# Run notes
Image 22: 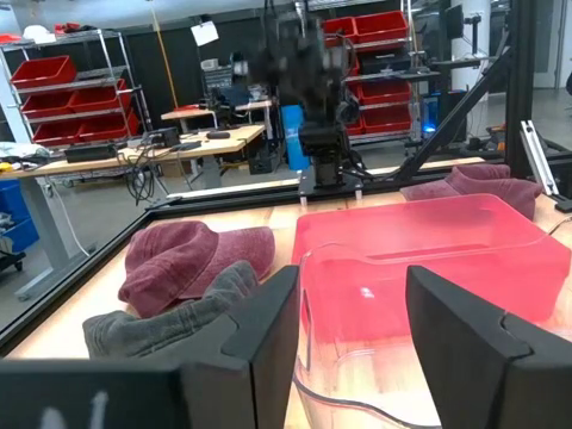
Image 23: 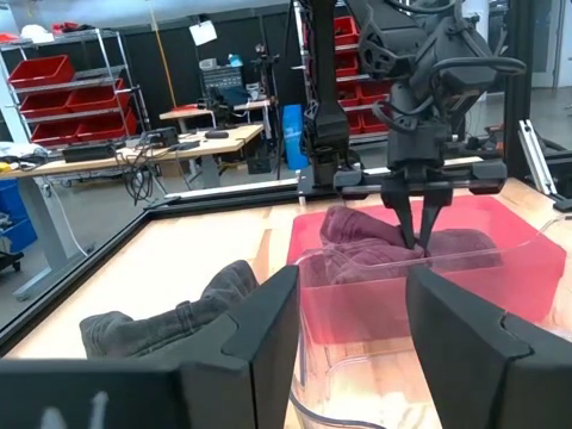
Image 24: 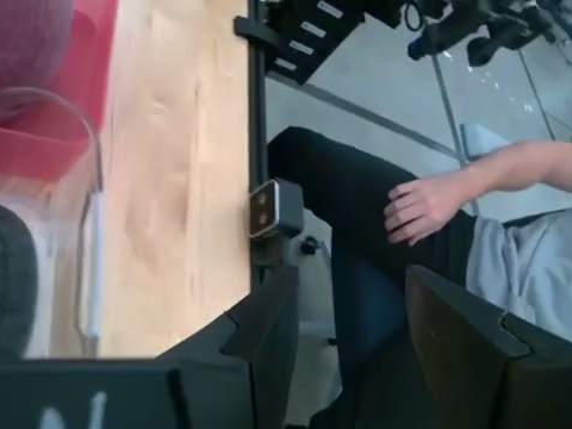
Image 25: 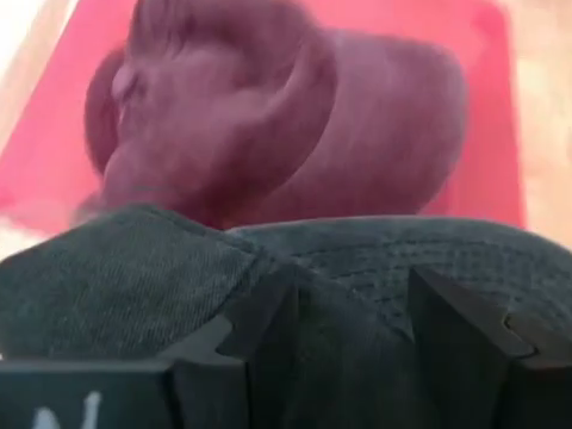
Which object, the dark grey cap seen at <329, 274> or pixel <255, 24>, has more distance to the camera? pixel <255, 24>
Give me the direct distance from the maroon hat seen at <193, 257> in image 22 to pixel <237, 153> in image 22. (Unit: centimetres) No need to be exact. 194 cm
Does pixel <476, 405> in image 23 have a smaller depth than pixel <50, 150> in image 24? yep
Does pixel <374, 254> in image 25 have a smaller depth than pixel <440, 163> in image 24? yep
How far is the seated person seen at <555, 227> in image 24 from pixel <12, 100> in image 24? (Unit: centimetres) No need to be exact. 75 cm
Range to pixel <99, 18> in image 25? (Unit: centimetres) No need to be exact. 28 cm
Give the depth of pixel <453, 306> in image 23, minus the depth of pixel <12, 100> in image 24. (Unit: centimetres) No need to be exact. -19 cm
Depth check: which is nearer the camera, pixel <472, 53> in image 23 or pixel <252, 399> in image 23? pixel <252, 399> in image 23
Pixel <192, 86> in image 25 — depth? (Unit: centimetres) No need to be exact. 21 cm
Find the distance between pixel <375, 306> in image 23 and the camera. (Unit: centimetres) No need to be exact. 34 cm
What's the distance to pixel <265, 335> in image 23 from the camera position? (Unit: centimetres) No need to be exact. 7 cm
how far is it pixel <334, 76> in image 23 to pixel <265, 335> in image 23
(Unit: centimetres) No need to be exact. 65 cm
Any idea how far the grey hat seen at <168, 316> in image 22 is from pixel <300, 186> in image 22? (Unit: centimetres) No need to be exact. 49 cm
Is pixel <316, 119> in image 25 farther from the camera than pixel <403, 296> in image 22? nope
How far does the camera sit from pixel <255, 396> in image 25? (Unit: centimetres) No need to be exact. 6 cm
